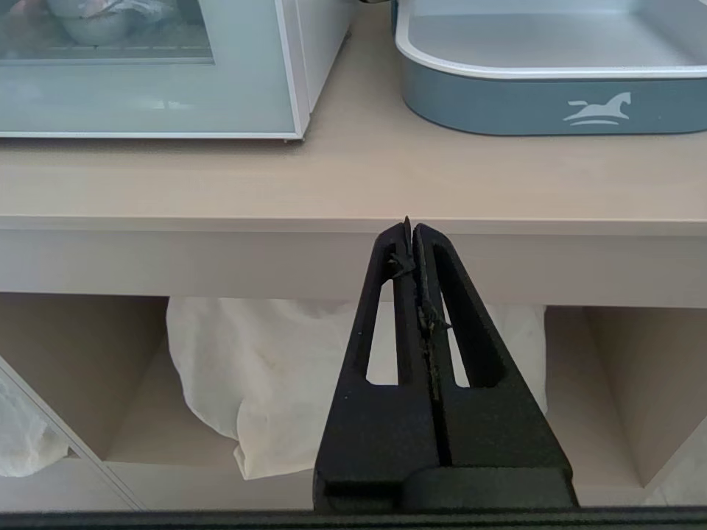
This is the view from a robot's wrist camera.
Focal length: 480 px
- Distance of the point at (317, 65) from camera < 27in? (yes/no)
- Yes
- Distance of the point at (61, 477) from camera < 70in? (yes/no)
- Yes
- Distance of the point at (701, 199) from camera < 8in? (yes/no)
- No
- Distance of the point at (122, 486) from camera < 20in? (yes/no)
- No
- Distance of the point at (611, 38) from camera < 60in? (yes/no)
- Yes
